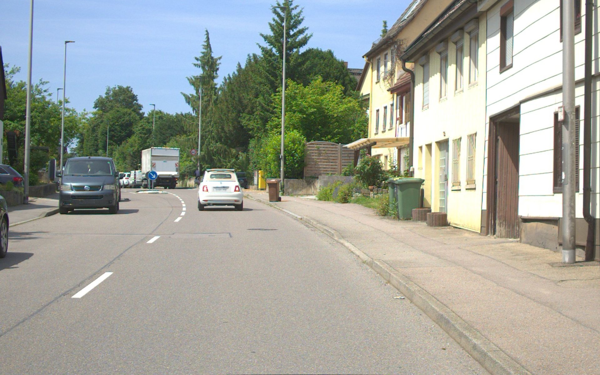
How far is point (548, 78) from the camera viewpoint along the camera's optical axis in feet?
58.1

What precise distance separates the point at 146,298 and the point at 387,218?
16165mm

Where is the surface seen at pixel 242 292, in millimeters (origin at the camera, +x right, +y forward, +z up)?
(-671, 12975, -1313)

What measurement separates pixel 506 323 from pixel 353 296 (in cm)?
338

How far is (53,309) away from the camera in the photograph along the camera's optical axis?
11211 mm

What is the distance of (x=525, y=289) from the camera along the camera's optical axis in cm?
1219

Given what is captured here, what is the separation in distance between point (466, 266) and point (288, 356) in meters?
6.68

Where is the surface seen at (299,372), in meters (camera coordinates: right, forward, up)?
(0.01, 8.09, -1.42)

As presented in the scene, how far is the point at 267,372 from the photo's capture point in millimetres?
8021

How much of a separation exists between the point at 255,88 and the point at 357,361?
66124 millimetres

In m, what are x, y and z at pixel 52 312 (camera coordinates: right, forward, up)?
(-2.54, 11.12, -1.33)

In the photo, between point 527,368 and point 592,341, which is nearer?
point 527,368

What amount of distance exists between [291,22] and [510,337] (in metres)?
64.7

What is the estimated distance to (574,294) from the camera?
11.6 m

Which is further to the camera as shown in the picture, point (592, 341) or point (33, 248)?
point (33, 248)

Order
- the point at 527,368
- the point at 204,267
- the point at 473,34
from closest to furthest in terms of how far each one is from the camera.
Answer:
the point at 527,368
the point at 204,267
the point at 473,34

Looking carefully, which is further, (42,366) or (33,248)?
(33,248)

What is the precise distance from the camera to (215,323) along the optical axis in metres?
10.5

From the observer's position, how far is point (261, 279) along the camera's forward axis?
579 inches

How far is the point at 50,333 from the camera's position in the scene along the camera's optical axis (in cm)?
977

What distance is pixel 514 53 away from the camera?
20.6 m

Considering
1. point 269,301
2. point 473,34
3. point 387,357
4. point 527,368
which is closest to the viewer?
point 527,368

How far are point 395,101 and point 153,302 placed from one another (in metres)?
39.0
